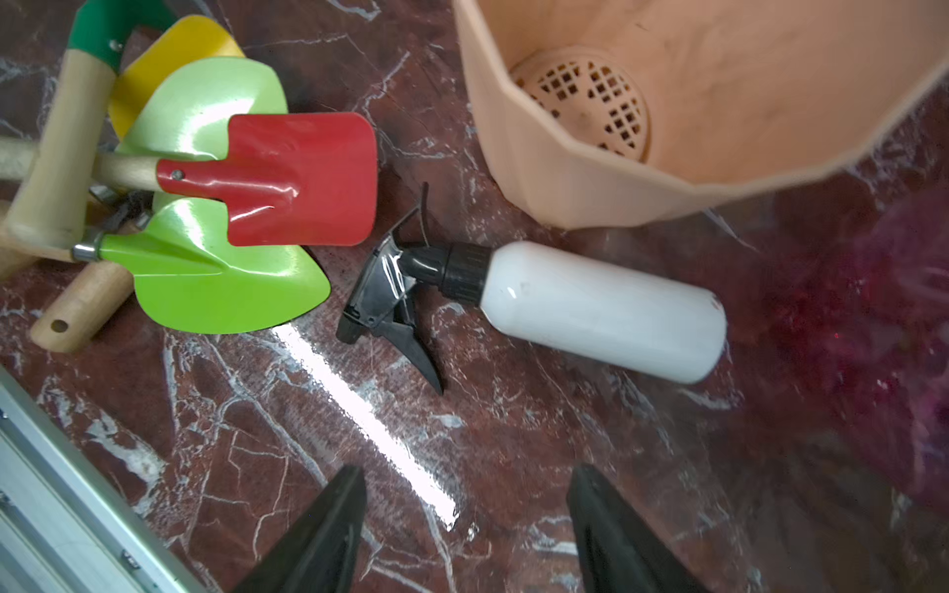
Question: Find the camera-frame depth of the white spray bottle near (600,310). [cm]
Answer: about 16.2 centimetres

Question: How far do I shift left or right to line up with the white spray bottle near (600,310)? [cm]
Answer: right 6.4 centimetres

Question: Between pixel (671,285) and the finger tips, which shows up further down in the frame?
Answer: the finger tips

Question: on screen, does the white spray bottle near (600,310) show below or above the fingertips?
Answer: above

